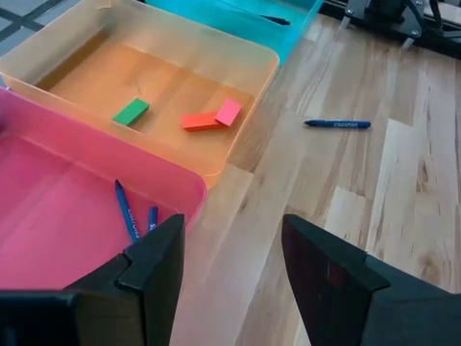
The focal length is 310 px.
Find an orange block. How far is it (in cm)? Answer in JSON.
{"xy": [194, 121], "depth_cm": 36.6}
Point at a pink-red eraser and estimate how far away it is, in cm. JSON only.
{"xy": [229, 111], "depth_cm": 37.4}
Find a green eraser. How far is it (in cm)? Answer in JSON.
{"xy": [134, 110], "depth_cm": 36.6}
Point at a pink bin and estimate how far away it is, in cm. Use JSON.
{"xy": [12, 224], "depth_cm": 28.8}
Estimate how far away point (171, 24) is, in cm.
39.5
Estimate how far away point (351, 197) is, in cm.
33.9
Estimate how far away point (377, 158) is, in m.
0.373
